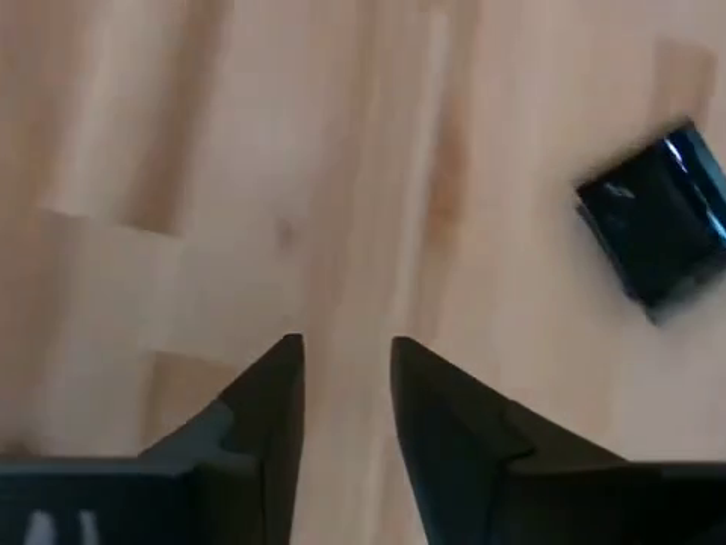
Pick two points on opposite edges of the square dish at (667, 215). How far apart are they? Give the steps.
Real span ≈ 5.9 cm
Opposite edges: (628, 157), (706, 283)
Span in the image = √((706 - 628)² + (283 - 157)²) = 148 px
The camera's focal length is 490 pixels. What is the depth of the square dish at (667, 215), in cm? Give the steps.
Depth = focal length × real span / span in the image = 490 × 5.9 / 148 = 19.5 cm
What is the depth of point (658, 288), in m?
0.191
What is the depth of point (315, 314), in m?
0.180
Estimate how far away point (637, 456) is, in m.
0.196
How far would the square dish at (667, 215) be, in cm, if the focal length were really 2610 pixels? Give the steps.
Depth = focal length × real span / span in the image = 2610 × 5.9 / 148 = 104.0 cm
